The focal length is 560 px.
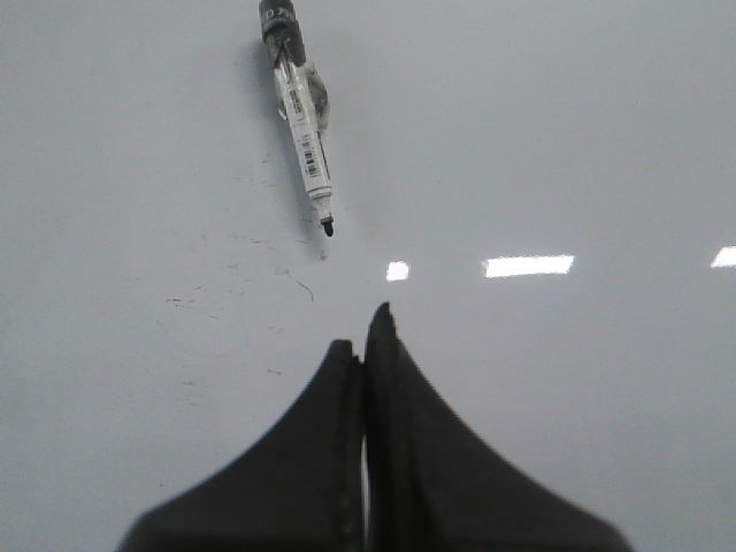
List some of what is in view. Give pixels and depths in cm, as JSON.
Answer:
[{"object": "marker", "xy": [301, 121], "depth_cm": 31.1}]

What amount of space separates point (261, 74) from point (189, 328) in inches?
6.13

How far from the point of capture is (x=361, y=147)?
33.6cm

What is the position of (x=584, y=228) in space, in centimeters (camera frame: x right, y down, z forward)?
(12.6, -1.3, 33.1)

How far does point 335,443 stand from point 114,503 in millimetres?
287

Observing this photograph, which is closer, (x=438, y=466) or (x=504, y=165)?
(x=438, y=466)

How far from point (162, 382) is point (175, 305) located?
43 mm

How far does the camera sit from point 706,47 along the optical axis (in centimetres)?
34.7

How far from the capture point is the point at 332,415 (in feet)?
0.29

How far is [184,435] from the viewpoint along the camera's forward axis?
0.31 metres

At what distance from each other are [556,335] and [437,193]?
0.11m

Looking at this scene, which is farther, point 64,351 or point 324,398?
point 64,351

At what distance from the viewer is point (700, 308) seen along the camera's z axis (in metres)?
0.33

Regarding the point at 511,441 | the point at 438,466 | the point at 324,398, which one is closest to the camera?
the point at 438,466

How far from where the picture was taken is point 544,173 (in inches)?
13.21

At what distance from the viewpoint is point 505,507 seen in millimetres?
64

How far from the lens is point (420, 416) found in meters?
0.09

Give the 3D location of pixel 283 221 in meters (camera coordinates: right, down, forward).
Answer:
(-0.050, -0.017, 0.329)
